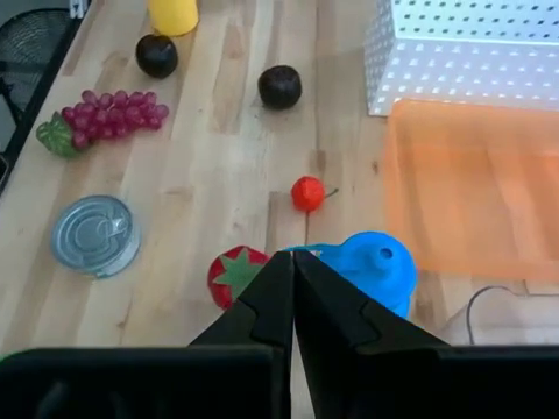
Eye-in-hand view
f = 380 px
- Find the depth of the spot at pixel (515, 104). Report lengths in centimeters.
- approx. 47.4 centimeters
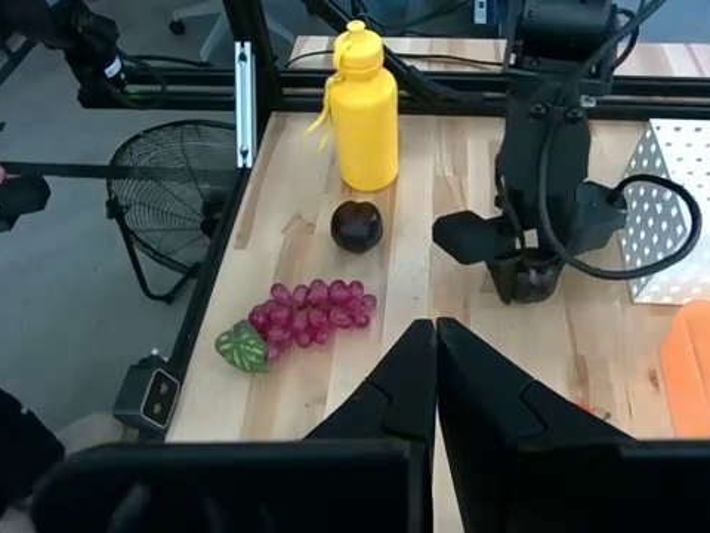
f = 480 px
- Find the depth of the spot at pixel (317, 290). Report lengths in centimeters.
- approx. 47.4 centimeters
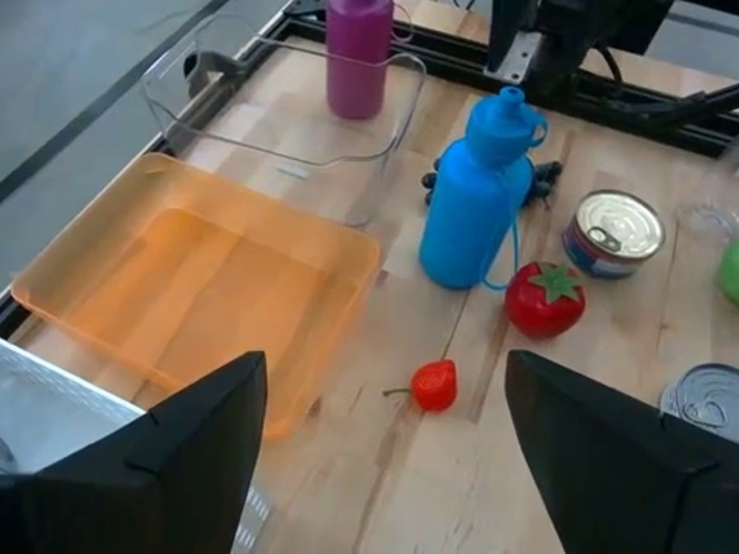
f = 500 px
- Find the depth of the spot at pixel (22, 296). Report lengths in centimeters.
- approx. 38.9 centimeters
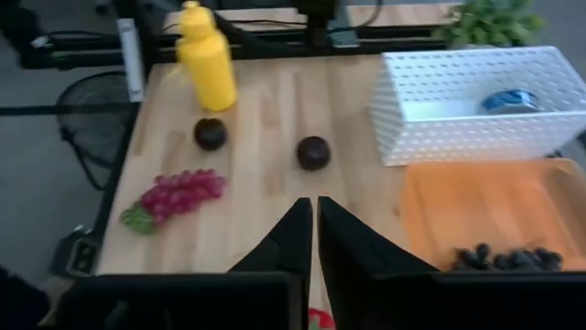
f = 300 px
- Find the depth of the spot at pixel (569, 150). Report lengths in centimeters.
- approx. 52.1 centimeters
